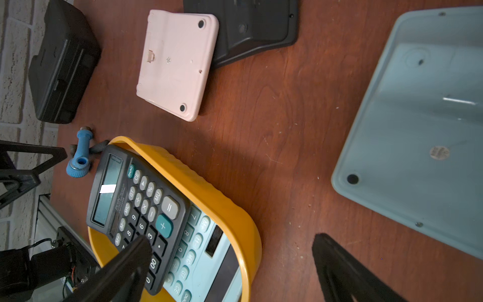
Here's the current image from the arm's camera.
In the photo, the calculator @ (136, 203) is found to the left of the gripper.
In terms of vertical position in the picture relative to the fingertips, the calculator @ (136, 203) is further up.
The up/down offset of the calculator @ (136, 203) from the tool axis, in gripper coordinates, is 6.1 cm down.
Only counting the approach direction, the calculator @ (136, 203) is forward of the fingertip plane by 9.3 cm.
